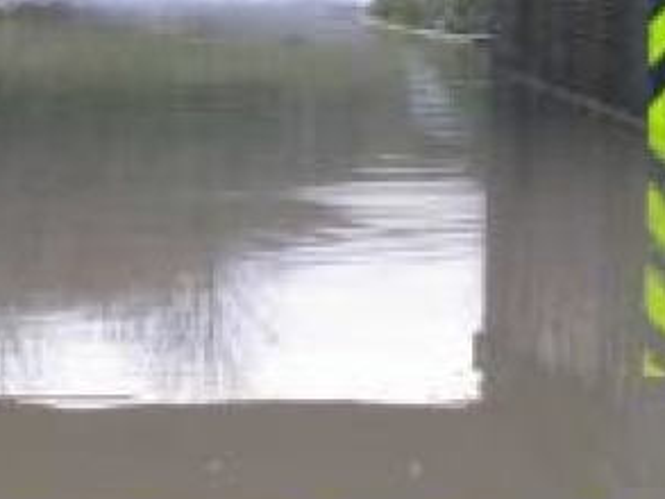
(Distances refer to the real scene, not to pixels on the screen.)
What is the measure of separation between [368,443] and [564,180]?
812 cm

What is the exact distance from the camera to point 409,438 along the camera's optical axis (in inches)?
370

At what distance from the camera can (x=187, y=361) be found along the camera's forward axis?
35.3 feet

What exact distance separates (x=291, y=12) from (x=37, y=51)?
10.5 m

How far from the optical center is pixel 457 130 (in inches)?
819

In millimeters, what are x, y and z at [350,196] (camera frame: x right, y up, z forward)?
(106, 311, 16296)

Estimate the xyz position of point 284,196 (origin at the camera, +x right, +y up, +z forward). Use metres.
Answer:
(-0.28, 0.31, 16.30)

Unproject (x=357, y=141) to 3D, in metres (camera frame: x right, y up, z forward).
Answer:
(0.18, 0.76, 19.67)

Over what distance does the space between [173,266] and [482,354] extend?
8.67 ft

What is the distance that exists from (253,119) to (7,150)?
3.21 meters

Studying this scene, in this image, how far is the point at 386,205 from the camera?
52.2 ft

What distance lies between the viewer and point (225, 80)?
2584cm

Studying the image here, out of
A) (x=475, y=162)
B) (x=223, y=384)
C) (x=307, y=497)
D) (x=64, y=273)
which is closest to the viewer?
(x=307, y=497)

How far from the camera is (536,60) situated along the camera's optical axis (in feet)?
86.2

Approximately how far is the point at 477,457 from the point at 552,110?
551 inches

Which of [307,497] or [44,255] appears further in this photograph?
[44,255]

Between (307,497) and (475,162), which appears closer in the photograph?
(307,497)

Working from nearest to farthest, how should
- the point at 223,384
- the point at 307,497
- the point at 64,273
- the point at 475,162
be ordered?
1. the point at 307,497
2. the point at 223,384
3. the point at 64,273
4. the point at 475,162

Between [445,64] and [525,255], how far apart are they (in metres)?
15.3

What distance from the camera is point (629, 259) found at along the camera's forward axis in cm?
1367

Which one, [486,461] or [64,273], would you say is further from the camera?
[64,273]

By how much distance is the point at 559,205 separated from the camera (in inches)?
627

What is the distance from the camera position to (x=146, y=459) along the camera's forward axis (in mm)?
8988
